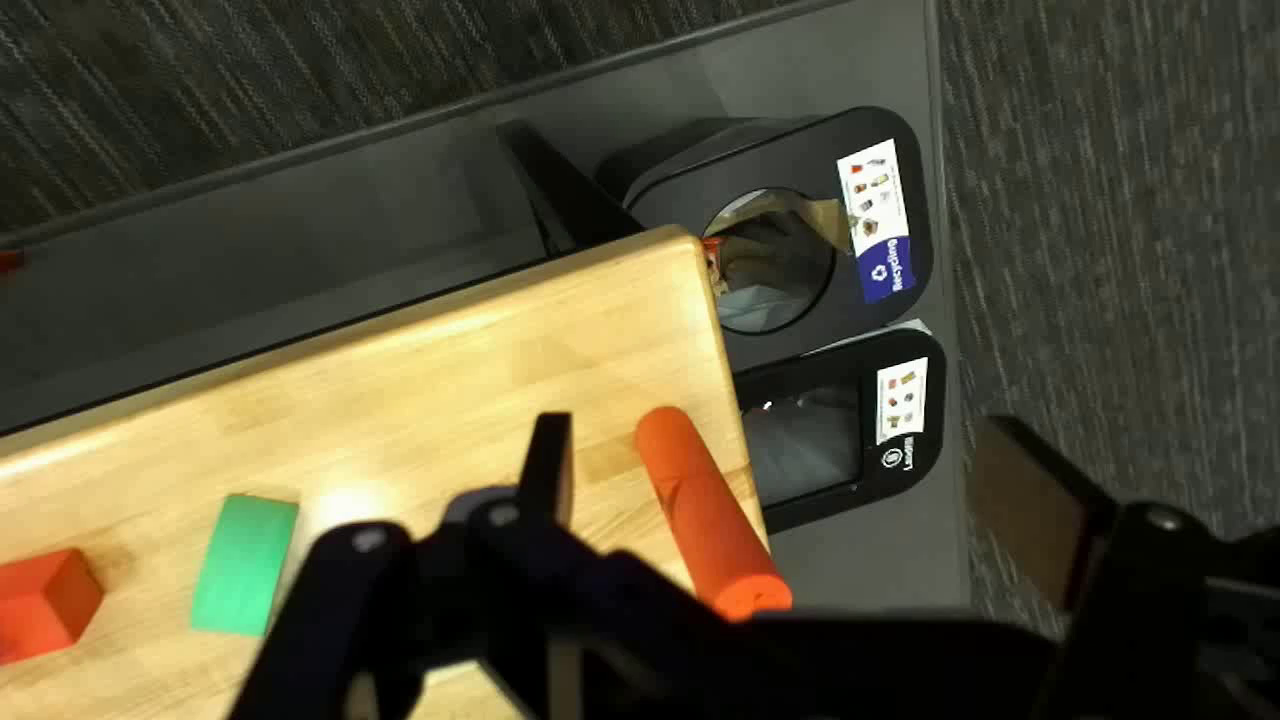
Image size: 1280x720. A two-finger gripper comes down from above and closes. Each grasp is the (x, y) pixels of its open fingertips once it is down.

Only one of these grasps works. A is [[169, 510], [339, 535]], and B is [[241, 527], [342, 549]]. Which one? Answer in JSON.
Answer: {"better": "A", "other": "finger_hits_object"}

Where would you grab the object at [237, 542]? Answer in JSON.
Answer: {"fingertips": [[188, 548], [304, 567]]}

